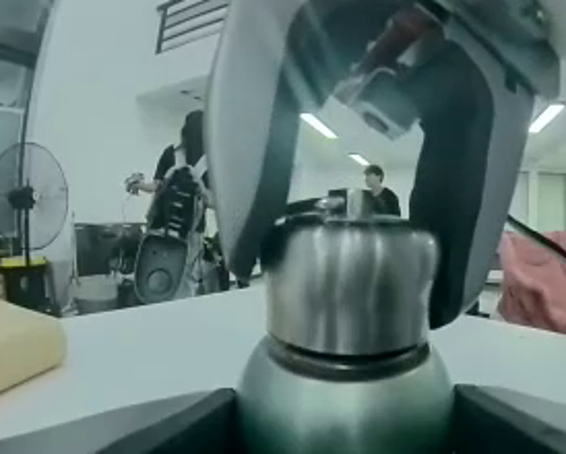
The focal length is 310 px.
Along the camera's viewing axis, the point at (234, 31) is 2.9 in out.
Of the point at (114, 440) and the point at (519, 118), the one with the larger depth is the point at (519, 118).
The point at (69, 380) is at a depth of 9.1 in.
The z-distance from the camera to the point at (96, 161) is 120.9 in.
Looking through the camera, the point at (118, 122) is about 128.2 in away.
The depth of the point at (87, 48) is 111.4 in.
